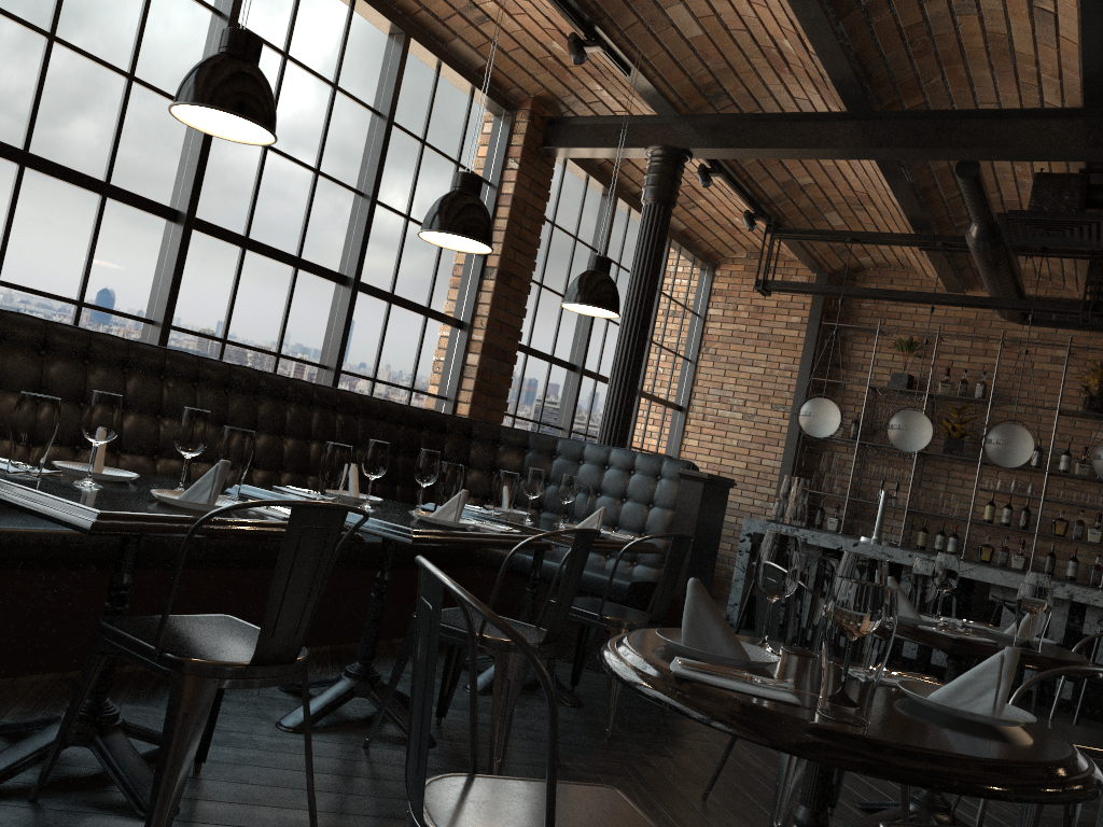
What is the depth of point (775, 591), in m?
1.89
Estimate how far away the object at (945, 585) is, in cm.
345.7
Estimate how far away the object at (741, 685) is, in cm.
156.5
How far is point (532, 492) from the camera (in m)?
4.33
